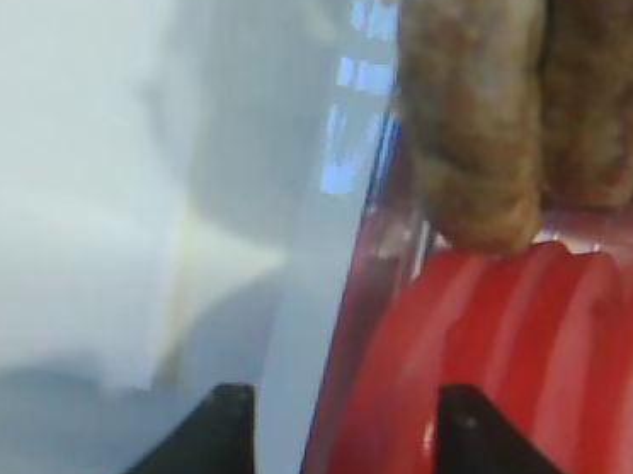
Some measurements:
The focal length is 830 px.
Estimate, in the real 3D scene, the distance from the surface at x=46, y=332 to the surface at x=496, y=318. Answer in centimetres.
9.7 cm
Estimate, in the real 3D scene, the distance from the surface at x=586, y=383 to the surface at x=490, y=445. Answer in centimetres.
7.0 cm
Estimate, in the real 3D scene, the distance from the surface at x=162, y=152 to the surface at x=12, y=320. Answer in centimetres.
4.7 cm
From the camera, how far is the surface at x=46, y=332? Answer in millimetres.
179 mm
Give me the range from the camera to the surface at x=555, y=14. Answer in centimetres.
11.4 cm
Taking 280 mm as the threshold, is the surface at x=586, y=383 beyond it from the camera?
nope
